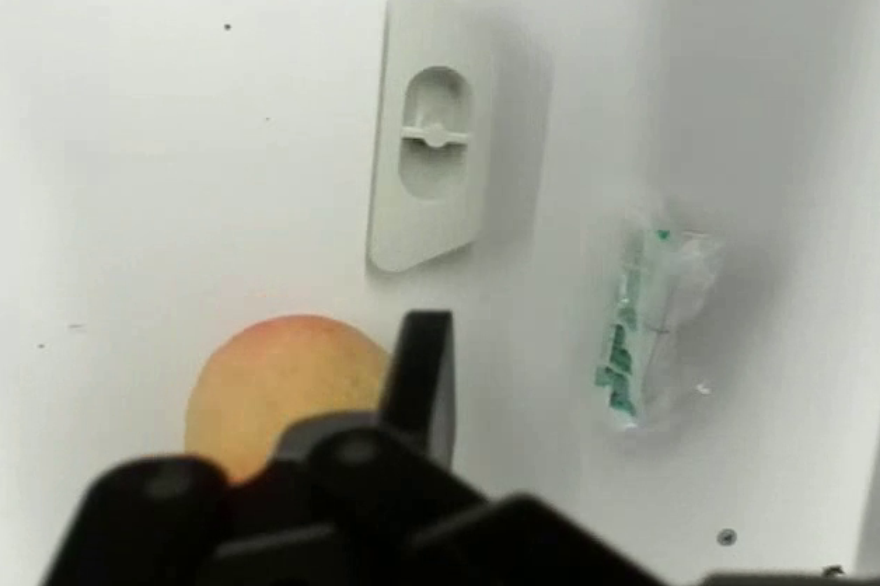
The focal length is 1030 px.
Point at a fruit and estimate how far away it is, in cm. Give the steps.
Location: (294, 368)
Edge pixels: (185, 438), (366, 336)
Span in pixels = √((366 - 185)² + (438 - 336)²) = 208 px
Physical span ≈ 6.2 cm
Distance from the camera = focal length × physical span / span in pixels = 1030 × 6.2 / 208 = 30.7 cm
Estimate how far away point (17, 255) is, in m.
0.335
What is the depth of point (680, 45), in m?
0.338
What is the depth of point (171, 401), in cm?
35.9
